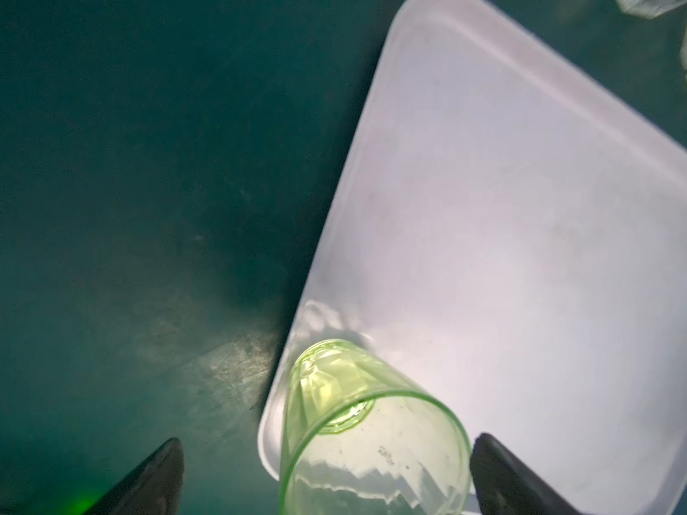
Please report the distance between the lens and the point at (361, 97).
161 millimeters
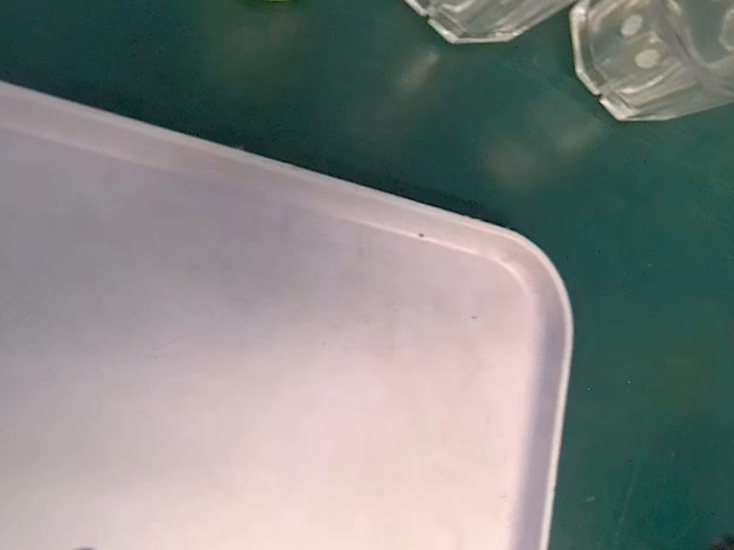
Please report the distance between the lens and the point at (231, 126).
198 millimeters
